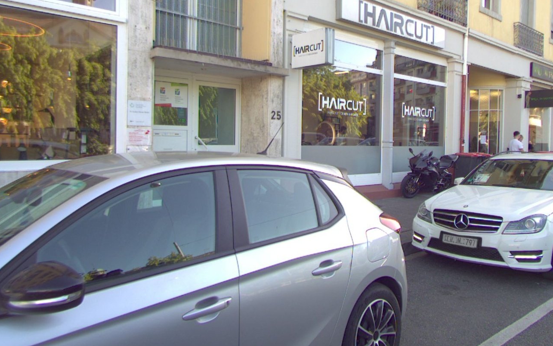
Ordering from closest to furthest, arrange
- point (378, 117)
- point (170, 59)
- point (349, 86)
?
point (170, 59) < point (378, 117) < point (349, 86)

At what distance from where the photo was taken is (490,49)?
12866mm

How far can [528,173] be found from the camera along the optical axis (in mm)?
7426

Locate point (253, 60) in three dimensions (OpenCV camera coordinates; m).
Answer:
(-0.40, -1.83, 7.13)

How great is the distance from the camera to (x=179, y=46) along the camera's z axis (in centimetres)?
629

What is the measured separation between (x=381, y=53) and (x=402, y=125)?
5431 millimetres

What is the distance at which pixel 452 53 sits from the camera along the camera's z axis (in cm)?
1157

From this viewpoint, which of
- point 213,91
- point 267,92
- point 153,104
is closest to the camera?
point 153,104

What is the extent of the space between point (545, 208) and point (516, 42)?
1118 centimetres

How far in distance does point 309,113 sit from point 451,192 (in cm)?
993

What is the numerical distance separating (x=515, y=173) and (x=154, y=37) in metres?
6.27

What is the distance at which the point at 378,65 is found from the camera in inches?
395

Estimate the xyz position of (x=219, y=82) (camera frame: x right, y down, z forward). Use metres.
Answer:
(-1.08, -1.64, 7.97)

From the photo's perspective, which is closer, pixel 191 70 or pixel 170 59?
pixel 170 59

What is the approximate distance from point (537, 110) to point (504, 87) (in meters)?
4.46

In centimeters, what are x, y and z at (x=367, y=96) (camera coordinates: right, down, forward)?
(207, -169, 960)

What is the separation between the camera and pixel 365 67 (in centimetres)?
952

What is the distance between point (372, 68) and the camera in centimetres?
968

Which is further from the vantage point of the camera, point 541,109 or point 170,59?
point 541,109

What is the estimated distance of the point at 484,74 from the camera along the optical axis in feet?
48.8

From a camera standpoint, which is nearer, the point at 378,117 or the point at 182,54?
the point at 182,54

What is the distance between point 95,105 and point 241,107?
2.58 metres

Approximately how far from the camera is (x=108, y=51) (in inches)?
265
